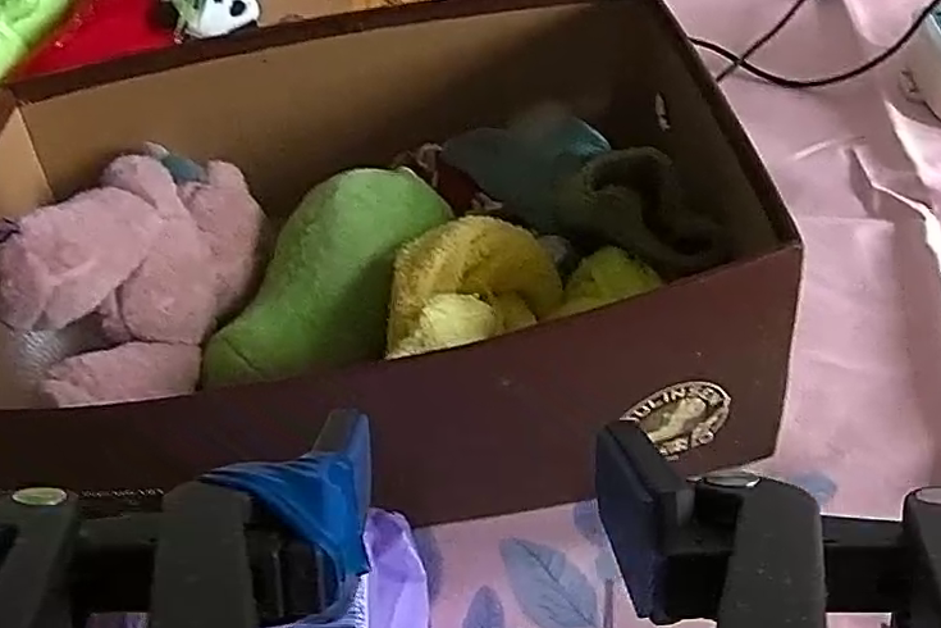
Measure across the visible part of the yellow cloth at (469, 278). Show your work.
Real size: about 6.4 cm
Opposite edges: (391, 298), (549, 259)
Size in the image = sqrt((549 - 391)^2 + (298 - 259)^2) = 163 px
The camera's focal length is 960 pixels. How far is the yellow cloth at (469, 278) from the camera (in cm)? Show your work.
Distance from the camera = focal length * real size / size in the image = 960 * 6.4 / 163 = 37.7 cm
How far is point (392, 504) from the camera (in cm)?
32.0
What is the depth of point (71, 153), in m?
0.448
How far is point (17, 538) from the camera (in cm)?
7.6
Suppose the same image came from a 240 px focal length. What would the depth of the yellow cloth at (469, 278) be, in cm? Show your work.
Distance from the camera = focal length * real size / size in the image = 240 * 6.4 / 163 = 9.4 cm
